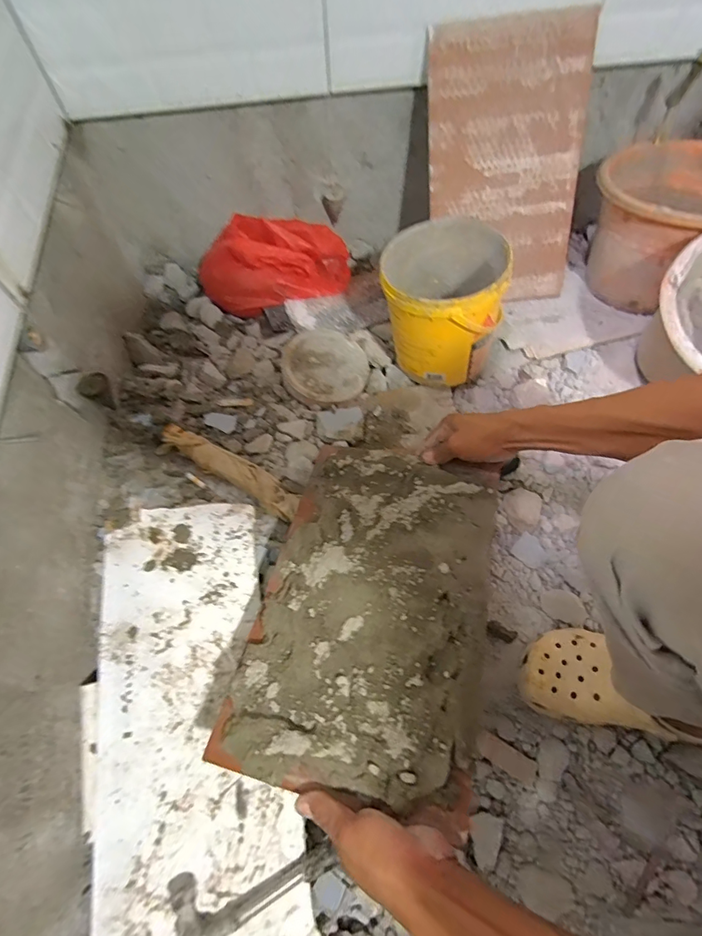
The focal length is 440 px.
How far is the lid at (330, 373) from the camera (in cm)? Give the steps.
Opposite edges: (280, 368), (370, 369)
Actual span ≈ 15.7 cm
Apparent span = √((370 − 280)² + (369 − 368)²) = 90 px
Distance = focal length × actual span / apparent span = 440 × 15.7 / 90 = 76.8 cm
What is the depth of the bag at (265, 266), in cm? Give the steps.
Opposite edges: (198, 270), (351, 270)
Actual span ≈ 28.4 cm
Apparent span = 351 − 198 = 153 px
Distance = focal length × actual span / apparent span = 440 × 28.4 / 153 = 81.7 cm
